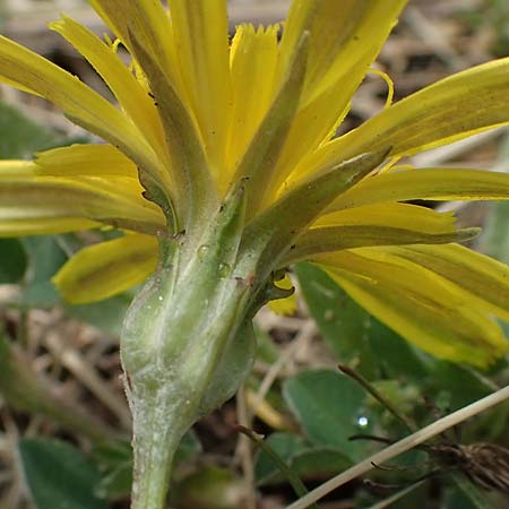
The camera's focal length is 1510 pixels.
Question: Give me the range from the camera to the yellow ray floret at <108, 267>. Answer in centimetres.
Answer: Roughly 10.9 cm

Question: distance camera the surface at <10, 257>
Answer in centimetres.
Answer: Roughly 12.6 cm

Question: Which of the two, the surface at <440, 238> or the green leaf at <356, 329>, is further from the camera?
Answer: The green leaf at <356, 329>

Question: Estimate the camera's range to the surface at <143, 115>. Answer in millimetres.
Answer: Roughly 92 mm

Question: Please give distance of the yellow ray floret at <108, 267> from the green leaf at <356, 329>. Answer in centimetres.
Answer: Roughly 2.1 cm

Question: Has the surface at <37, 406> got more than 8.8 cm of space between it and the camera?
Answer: Yes

